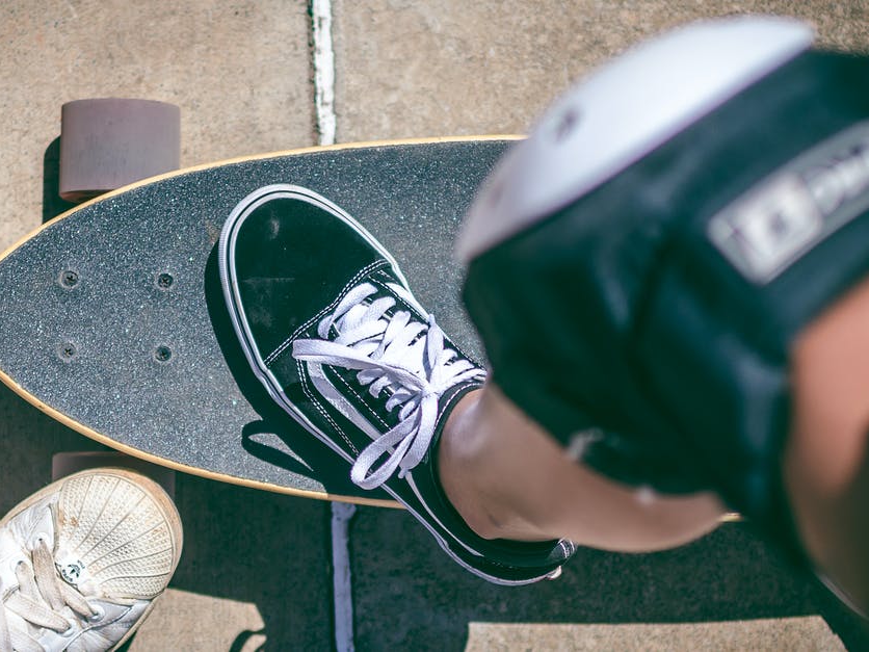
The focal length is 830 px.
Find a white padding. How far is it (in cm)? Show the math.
Location: (625, 119)
Edge pixels: (457, 239), (789, 19)
Apparent size = sqrt((789 - 457)^2 + (239 - 19)^2) = 398 px
Actual size: about 12.0 cm
Depth = focal length * actual size / apparent size = 830 * 12.0 / 398 = 25.0 cm
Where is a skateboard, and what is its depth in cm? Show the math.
Location: (168, 315)
Edge pixels: (3, 379), (516, 138)
Apparent size = sqrt((516 - 3)^2 + (379 - 138)^2) = 567 px
Actual size: about 34.8 cm
Depth = focal length * actual size / apparent size = 830 * 34.8 / 567 = 50.9 cm
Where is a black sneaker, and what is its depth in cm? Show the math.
Location: (358, 361)
Edge pixels: (245, 200), (515, 582)
Apparent size = sqrt((515 - 245)^2 + (582 - 200)^2) = 468 px
Actual size: about 27.6 cm
Depth = focal length * actual size / apparent size = 830 * 27.6 / 468 = 48.9 cm
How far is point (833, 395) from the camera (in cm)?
23.5
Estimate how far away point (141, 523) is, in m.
0.491
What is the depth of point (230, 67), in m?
0.559
